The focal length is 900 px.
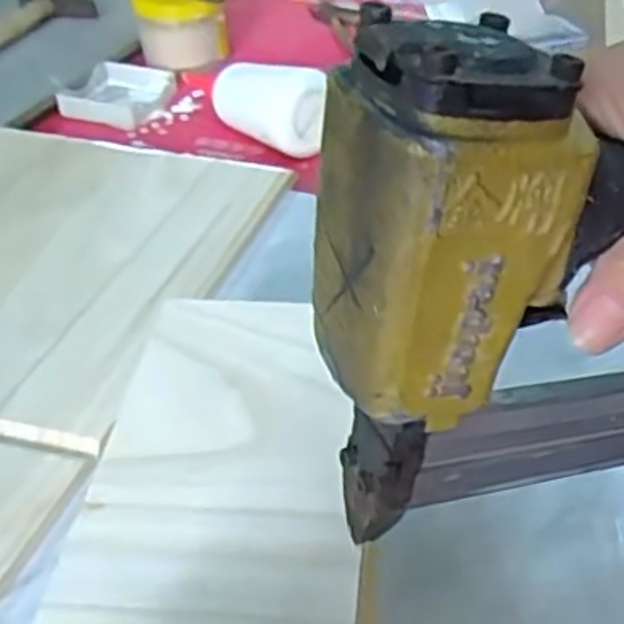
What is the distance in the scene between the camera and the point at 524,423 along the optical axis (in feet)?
0.991

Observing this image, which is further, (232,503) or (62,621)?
(232,503)

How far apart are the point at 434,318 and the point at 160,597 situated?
0.138 m

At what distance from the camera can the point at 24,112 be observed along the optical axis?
0.742m

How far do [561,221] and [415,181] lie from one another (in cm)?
4.6

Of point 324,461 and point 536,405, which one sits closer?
point 536,405

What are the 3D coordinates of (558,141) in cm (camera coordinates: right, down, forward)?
(6.1, -4.2, 21.6)

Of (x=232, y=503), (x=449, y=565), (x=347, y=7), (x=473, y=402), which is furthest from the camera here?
(x=347, y=7)

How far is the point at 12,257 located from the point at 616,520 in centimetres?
36.7

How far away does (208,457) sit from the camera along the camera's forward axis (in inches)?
13.56

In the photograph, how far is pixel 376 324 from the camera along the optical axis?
23.2 cm

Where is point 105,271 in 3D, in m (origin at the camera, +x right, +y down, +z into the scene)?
(-0.118, -0.023, 0.537)

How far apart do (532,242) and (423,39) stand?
58 millimetres

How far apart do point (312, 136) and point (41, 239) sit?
21.3 centimetres

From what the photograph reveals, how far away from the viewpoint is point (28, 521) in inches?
15.56

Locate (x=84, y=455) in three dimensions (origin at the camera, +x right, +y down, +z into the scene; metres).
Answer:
(-0.103, 0.066, 0.425)

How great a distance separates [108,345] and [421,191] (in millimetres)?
311

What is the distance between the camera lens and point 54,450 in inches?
16.80

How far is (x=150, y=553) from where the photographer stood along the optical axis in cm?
31.2

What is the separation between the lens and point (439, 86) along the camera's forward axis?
0.202 metres

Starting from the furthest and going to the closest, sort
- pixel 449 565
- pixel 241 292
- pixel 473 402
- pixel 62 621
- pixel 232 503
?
pixel 241 292
pixel 449 565
pixel 232 503
pixel 62 621
pixel 473 402

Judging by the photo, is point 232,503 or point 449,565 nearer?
point 232,503

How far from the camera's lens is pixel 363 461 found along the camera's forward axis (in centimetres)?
29.0
